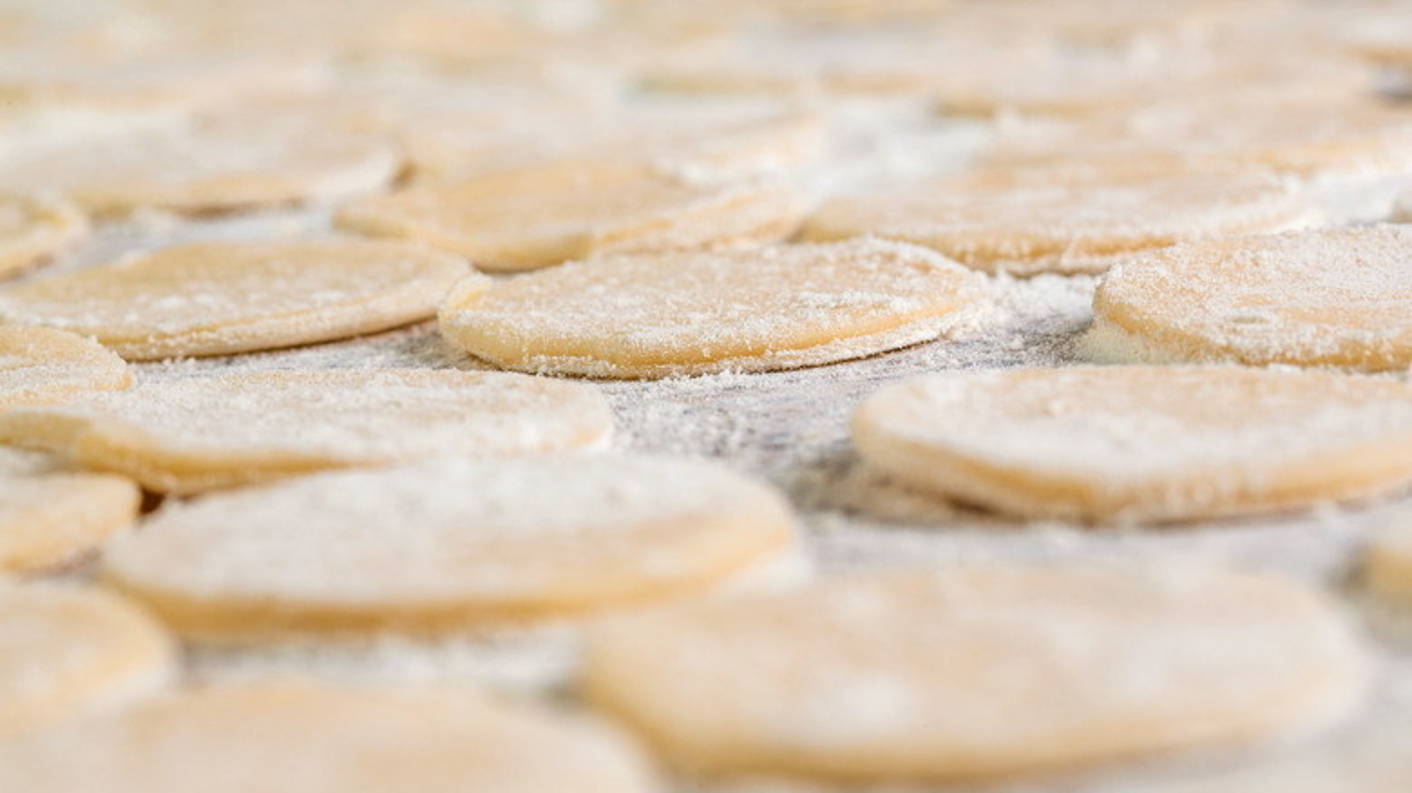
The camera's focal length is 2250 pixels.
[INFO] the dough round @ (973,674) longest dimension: 7 centimetres.
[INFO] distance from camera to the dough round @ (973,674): 20 centimetres.
